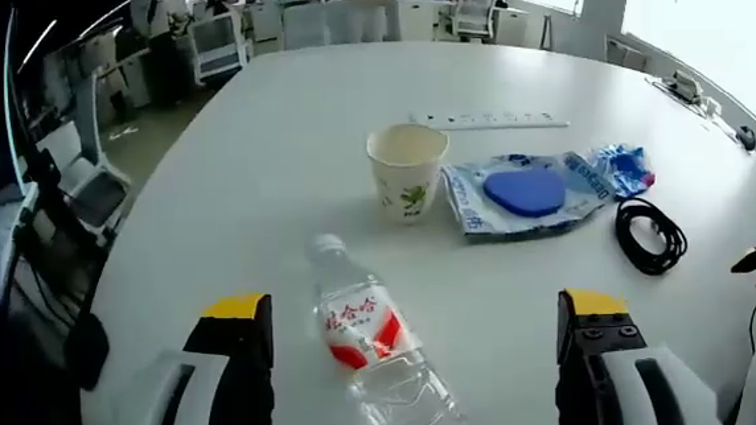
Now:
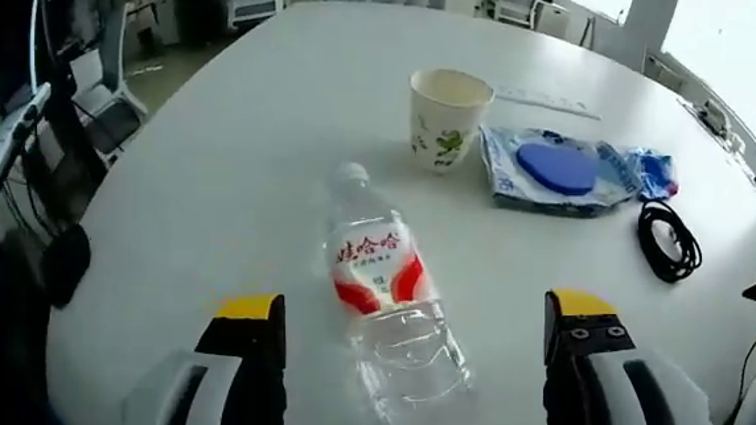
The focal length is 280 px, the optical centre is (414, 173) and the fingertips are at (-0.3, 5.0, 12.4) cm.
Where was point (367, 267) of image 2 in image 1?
[351, 330]
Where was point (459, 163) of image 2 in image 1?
[426, 210]
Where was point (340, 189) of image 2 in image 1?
[319, 258]
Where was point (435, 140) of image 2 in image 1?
[399, 197]
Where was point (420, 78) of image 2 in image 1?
[376, 141]
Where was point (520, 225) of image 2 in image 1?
[493, 256]
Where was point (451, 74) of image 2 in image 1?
[406, 130]
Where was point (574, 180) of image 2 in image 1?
[544, 200]
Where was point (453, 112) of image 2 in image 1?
[410, 171]
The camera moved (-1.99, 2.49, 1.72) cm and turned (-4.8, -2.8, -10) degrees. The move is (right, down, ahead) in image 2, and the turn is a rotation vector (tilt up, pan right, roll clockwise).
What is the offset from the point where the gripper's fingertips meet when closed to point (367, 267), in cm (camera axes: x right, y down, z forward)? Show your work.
Match in image 1: (351, 330)
Lens distortion: too large to triangulate
Estimated depth ~ 12.9 cm
Right of the camera ~ -2.3 cm
Down from the camera ~ 4.5 cm
Offset = (right, down, depth) - fingertips = (-2.3, 4.5, 12.9) - (-0.3, 5.0, 12.4) = (-2.0, -0.5, 0.5) cm
If I closed now, would that point be between the fingertips? maybe
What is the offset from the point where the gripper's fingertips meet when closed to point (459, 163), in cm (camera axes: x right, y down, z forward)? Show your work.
Match in image 1: (426, 210)
Lens distortion: small
Corrected for the turn = (426, 210) rotated by (4.8, 2.8, 10) degrees = (435, 189)
Shift in y = 189 - 163 = 26 px
Pixels from centre = 189 - 173 = 16 px
Depth = (focal length * move down - pixels from centre * move ahead) / shift = (280 * 2.49 - 16 * 1.72) / 26 = (697.2 - 27.52) / 26 = 669.68 / 26 = 25.8 cm
Right of the camera = (x - centre x) * depth / focal length = (459 - 414) * 25.8 / 280 = 4.1 cm
Down from the camera = (y - centre y) * depth / focal length = (163 - 173) * 25.8 / 280 = -0.9 cm
Offset = (right, down, depth) - fingertips = (4.1, -0.9, 25.8) - (-0.3, 5.0, 12.4) = (4.4, -5.9, 13.4) cm
If I closed now, would that point be between the fingertips? no
